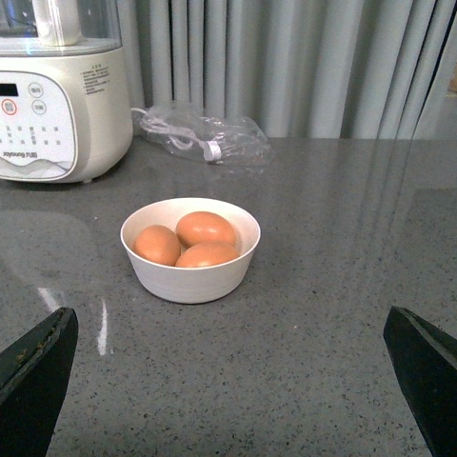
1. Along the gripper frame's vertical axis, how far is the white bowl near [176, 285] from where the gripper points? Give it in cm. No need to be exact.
down by 11 cm
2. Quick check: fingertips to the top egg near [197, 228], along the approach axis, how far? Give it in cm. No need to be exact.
approx. 22 cm
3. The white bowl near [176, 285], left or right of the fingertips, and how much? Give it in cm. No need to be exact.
left by 2 cm
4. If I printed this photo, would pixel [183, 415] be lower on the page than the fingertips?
yes
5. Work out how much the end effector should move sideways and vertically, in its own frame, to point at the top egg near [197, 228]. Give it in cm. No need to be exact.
left by 1 cm, down by 10 cm
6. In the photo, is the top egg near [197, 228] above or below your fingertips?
above
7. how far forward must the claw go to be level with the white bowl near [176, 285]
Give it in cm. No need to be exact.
approx. 16 cm
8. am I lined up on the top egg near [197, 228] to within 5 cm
no
